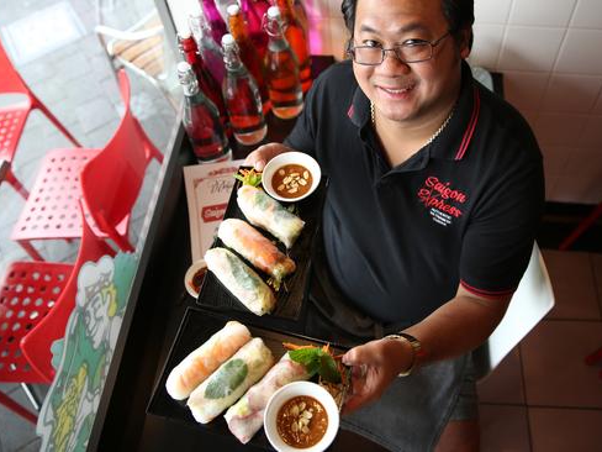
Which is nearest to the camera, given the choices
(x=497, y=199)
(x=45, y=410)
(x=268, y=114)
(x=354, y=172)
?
(x=45, y=410)

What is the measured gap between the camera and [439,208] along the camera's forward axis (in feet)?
3.34

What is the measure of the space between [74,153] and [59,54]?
4.77ft

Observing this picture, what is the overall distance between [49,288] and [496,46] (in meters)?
1.80

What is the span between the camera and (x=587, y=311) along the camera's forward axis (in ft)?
6.57

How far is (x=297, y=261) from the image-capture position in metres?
1.08

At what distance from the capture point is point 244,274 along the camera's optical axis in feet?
3.31

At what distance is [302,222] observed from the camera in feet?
3.49

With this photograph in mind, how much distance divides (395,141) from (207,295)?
1.85 feet

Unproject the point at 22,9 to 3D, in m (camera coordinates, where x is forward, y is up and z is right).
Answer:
(3.31, 1.52, -1.95)

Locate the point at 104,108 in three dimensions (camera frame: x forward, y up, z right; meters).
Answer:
(2.92, 0.74, -1.23)

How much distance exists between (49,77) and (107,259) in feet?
8.49

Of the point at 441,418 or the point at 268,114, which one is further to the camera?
the point at 268,114

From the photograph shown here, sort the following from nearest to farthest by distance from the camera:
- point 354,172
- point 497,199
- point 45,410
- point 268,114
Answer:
1. point 45,410
2. point 497,199
3. point 354,172
4. point 268,114

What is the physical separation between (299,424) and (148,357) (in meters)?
0.52

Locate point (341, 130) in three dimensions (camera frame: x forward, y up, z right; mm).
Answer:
(1162, 246, 105)

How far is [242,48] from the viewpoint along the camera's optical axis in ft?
4.63

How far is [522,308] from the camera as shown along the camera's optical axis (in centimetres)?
110

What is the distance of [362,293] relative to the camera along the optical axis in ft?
4.11

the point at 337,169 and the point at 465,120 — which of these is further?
the point at 337,169

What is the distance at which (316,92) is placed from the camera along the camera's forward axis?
1.21 metres

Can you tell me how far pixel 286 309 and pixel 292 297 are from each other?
32 millimetres

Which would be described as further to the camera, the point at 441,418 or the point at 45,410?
the point at 441,418
